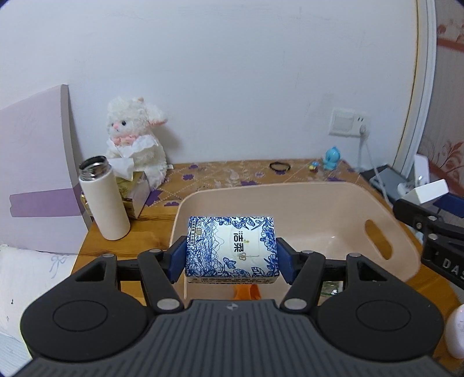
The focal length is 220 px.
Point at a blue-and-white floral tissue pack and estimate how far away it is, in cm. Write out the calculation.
Position in the image: (232, 246)
Endpoints: (232, 216), (232, 284)
Apparent size = 284 - 216 = 68 px
Actual size ~ 4.4 cm
Depth = focal length * actual size / apparent size = 220 * 4.4 / 68 = 14.2 cm
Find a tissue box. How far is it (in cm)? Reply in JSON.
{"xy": [136, 190], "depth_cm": 41.2}
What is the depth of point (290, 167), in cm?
61.3
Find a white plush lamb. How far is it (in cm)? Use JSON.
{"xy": [136, 139], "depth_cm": 44.4}
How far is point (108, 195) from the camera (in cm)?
31.6
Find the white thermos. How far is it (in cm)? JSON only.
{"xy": [104, 197], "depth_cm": 31.1}
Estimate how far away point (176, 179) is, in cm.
54.2
